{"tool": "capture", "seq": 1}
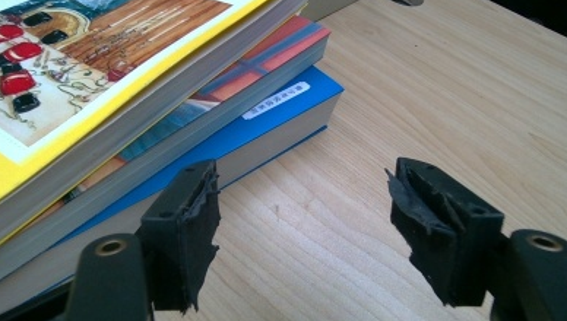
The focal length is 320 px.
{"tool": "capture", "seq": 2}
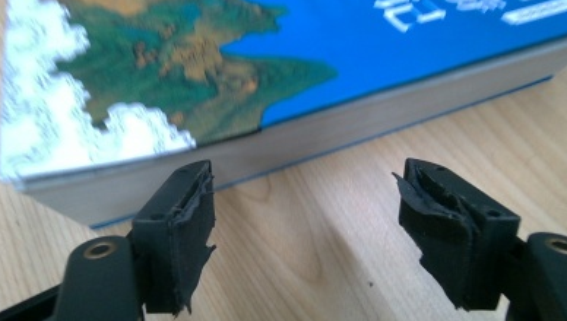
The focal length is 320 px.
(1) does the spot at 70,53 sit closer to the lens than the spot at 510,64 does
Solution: Yes.
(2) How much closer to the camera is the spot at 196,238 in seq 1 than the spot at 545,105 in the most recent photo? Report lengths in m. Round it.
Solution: 0.09 metres.
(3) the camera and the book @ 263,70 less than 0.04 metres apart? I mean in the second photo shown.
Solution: No.
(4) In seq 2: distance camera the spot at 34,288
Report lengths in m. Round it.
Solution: 0.10 metres.
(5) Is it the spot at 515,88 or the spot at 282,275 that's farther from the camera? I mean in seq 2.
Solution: The spot at 515,88.
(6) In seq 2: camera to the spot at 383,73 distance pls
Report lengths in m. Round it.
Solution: 0.11 metres.
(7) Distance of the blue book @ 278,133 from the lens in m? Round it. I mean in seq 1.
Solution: 0.17 metres.
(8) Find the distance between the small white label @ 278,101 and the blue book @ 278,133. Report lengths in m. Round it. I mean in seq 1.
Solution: 0.02 metres.
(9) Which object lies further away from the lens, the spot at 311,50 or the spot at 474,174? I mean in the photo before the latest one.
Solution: The spot at 474,174.
